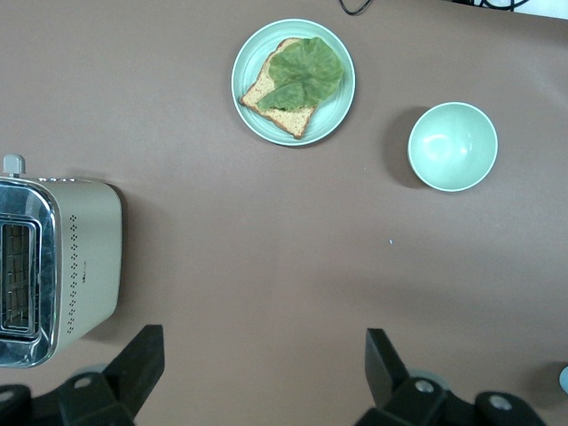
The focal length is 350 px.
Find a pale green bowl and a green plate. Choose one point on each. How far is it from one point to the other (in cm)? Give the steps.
Pale green bowl: pixel (453, 146), depth ≈ 55.8 cm
Green plate: pixel (343, 114), depth ≈ 55.7 cm
Difference in the image plane ≈ 18.7 cm
Depth difference = 55.8 - 55.7 = 0.1 cm
Straight-line distance = √(difference in the image plane² + depth difference²) = √(18.7² + 0.1²) = 18.7 cm
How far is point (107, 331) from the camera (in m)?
0.625
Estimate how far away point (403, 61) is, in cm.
56.2
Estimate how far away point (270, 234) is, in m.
0.597
